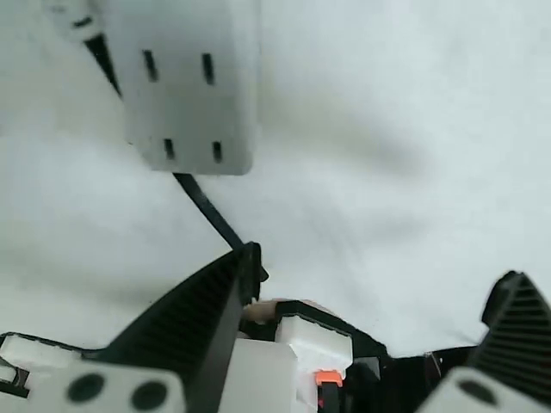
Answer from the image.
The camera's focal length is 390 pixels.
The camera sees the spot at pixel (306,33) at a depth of 96 millimetres.
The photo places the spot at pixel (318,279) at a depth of 201 millimetres.
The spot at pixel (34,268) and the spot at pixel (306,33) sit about 208 millimetres from each other.
